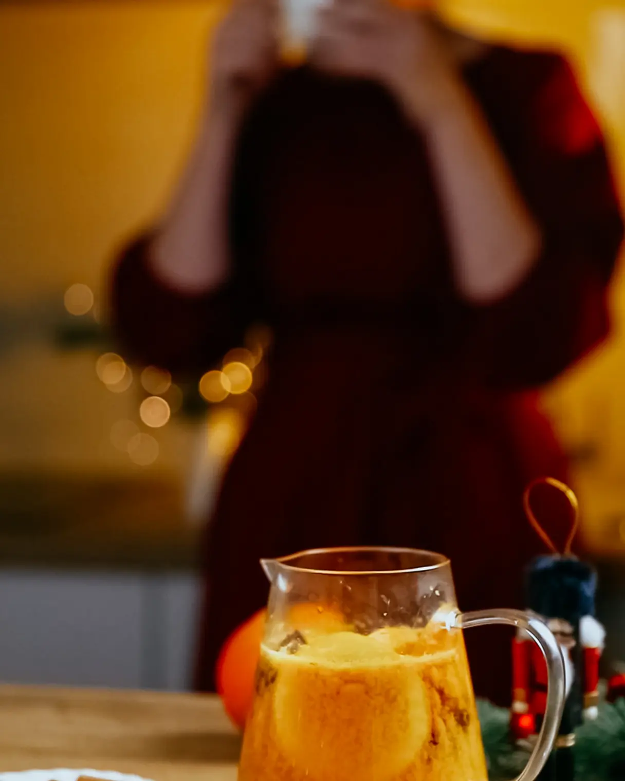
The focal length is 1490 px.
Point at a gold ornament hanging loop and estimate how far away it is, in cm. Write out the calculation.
Position in the image: (537, 524)
Edges: (541, 477), (566, 555)
Span in the image = √((566 − 541)² + (555 − 477)²) = 82 px
Actual span ≈ 4.9 cm
Depth = focal length × actual span ÷ span in the image = 1490 × 4.9 ÷ 82 = 89.0 cm
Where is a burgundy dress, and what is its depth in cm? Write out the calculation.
Position in the image: (390, 338)
Edges: (212, 685), (497, 48)
Span in the image = √((497 − 212)² + (685 − 48)²) = 698 px
Actual span ≈ 68.9 cm
Depth = focal length × actual span ÷ span in the image = 1490 × 68.9 ÷ 698 = 147.1 cm
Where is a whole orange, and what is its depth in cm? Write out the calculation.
Position in the image: (249, 653)
Edges: (219, 692), (318, 603)
Span in the image = √((318 − 219)² + (692 − 603)²) = 133 px
Actual span ≈ 8.3 cm
Depth = focal length × actual span ÷ span in the image = 1490 × 8.3 ÷ 133 = 93.0 cm
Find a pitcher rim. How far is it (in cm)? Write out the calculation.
Position in the image: (363, 548)
Edges: (261, 561), (450, 561)
Span in the image = 450 − 261 = 189 px
Actual span ≈ 10.5 cm
Depth = focal length × actual span ÷ span in the image = 1490 × 10.5 ÷ 189 = 82.8 cm
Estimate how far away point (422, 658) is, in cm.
79.1
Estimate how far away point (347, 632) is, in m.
0.80
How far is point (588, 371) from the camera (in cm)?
188.1
